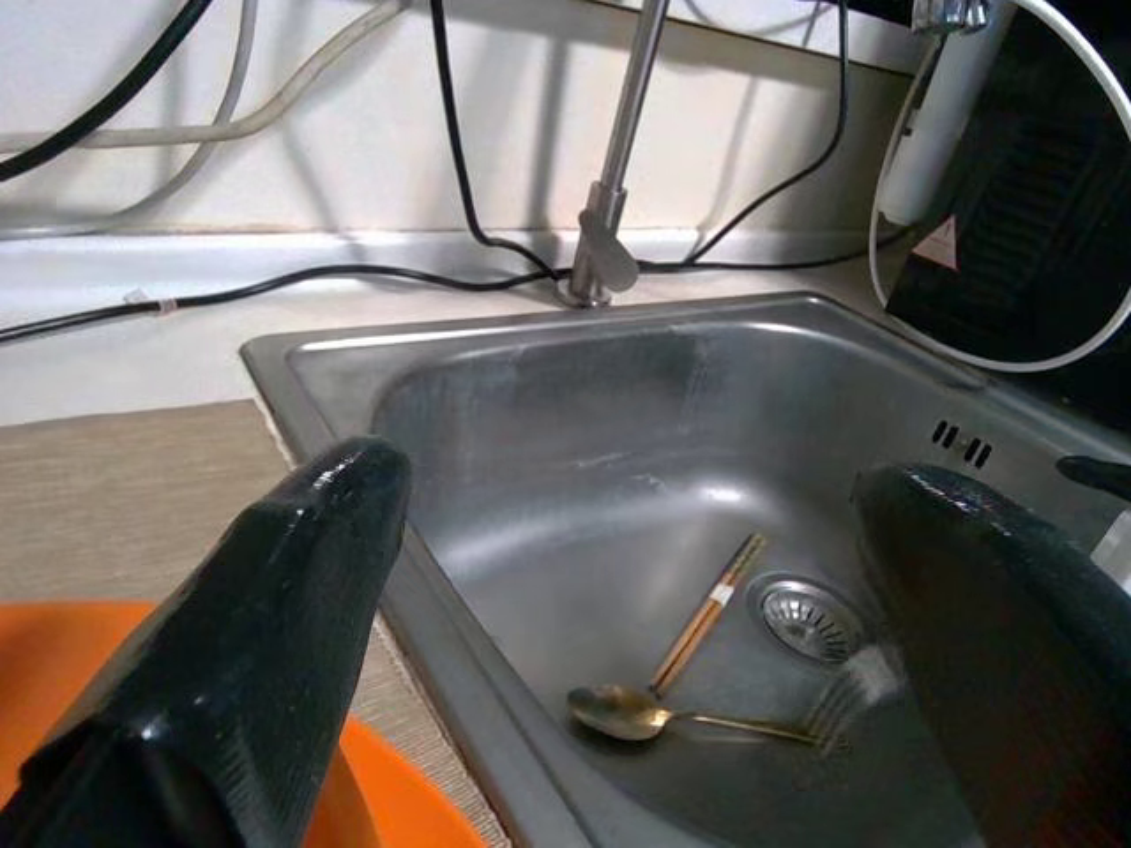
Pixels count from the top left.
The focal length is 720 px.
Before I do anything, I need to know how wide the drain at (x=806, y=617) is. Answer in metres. 0.087 m.
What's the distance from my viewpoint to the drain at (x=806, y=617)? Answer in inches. 23.7 in.
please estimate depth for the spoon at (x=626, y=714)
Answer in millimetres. 461 mm.
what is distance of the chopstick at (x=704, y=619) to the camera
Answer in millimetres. 571 mm.
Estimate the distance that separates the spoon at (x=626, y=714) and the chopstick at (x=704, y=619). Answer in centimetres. 13.4 cm.
